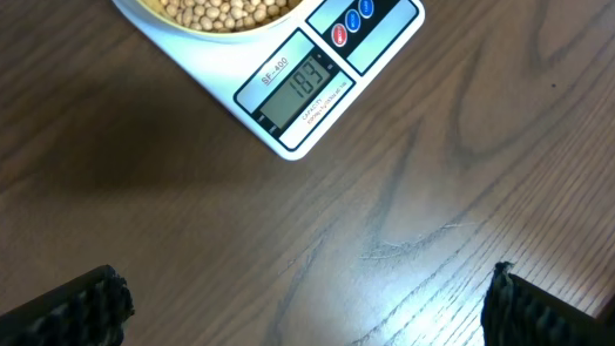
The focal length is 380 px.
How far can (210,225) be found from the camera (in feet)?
0.878

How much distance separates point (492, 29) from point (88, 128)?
0.310m

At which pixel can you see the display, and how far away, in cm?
[309,77], 26.1 cm

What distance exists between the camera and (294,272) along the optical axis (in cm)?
27.0

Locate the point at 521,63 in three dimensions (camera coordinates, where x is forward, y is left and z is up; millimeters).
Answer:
(293, -168, 86)

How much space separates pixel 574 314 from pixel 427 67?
9.57 inches

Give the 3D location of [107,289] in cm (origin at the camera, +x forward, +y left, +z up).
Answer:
(9.2, 4.8, -2.8)

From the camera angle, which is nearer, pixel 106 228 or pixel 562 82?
pixel 106 228

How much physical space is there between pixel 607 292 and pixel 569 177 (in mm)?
91

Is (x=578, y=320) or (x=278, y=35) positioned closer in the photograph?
(x=578, y=320)

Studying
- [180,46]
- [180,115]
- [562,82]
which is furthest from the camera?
[562,82]

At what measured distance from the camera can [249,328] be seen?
0.266m

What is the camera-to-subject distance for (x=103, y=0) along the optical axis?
271 millimetres

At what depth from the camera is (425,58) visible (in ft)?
0.942

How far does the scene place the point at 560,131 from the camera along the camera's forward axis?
0.959 feet

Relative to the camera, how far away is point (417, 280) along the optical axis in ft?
0.909

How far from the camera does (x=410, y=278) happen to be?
27.7 cm

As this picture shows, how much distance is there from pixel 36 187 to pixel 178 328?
0.451 ft
